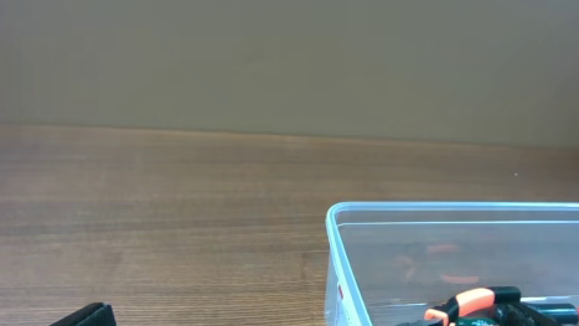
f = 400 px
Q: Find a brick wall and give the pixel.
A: No brick wall in view, so I can't say.
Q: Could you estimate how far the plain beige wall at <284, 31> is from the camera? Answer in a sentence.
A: Relative to the camera, the plain beige wall at <284, 31> sits at a depth of 56.1 cm.
